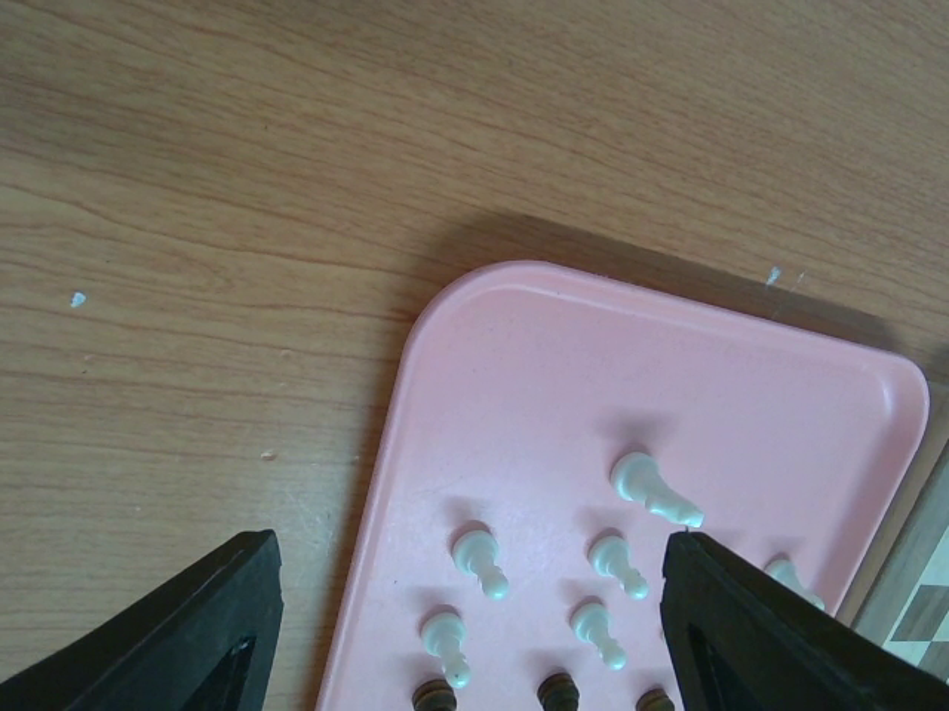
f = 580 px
[request] With respect to the gripper, is the white pawn located at (633, 477) located on the left or on the right? Answer in JSON.
[reply] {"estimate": "right"}
[request] Within 0.04 m, is the end effector aimed at the pink tray located at (541, 371)? Answer in JSON.
[reply] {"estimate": true}
[request] Along the direction of approach, how far does the white pawn located at (633, 477) lie ahead of the tips, in meters? Answer in JSON.
[reply] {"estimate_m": 0.092}
[request] how much further forward from the fingertips to the pink tray located at (541, 371)
Use meters. Answer in JSON.
[reply] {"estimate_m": 0.093}
